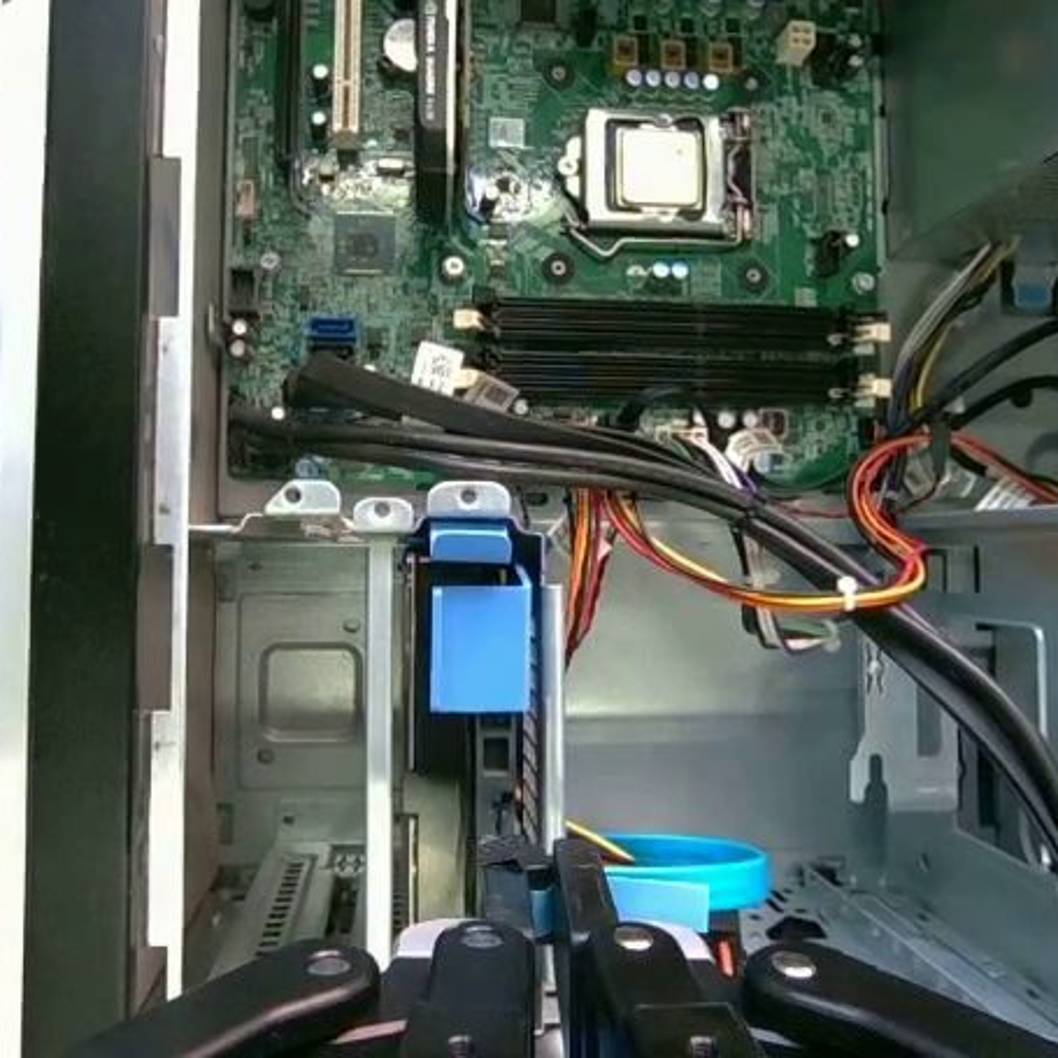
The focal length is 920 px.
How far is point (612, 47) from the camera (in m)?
0.344
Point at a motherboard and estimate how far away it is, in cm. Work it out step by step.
Location: (561, 180)
Endpoints: (231, 213), (877, 213)
Apparent size = 877 − 231 = 646 px
True size ≈ 24.4 cm
Distance = focal length × true size ÷ apparent size = 920 × 24.4 ÷ 646 = 34.7 cm
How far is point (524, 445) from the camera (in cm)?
26.3
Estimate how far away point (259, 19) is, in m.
0.333
